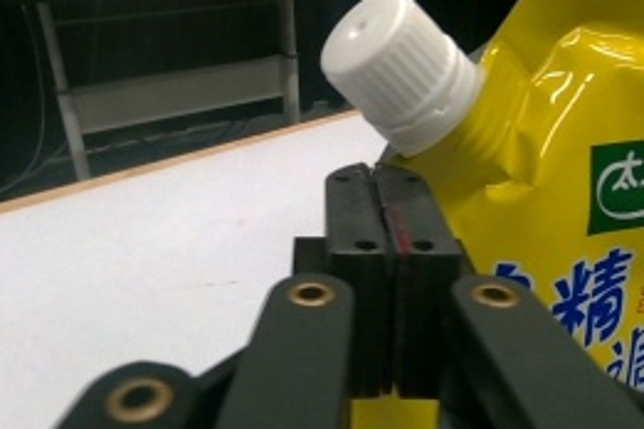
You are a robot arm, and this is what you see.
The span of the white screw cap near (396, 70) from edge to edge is 0.9 inches.
